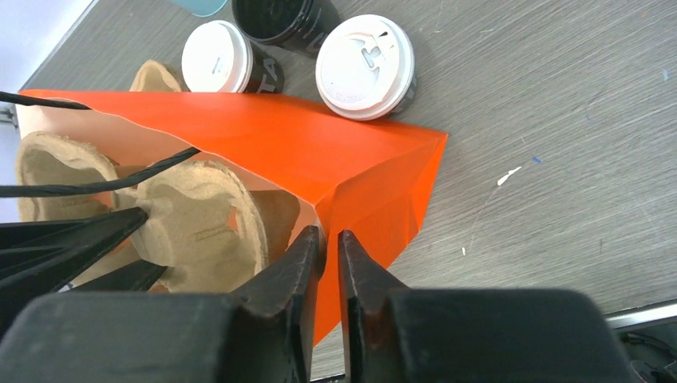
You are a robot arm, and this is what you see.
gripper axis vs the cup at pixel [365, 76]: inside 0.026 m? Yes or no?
No.

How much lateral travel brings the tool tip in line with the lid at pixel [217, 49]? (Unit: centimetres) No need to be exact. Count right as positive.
-12

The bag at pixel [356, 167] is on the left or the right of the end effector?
right

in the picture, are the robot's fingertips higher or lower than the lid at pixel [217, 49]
Lower.

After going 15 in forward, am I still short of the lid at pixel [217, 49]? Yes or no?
No.

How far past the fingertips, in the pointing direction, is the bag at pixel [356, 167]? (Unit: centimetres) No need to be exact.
5

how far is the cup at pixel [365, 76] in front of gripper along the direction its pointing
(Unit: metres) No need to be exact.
0.18

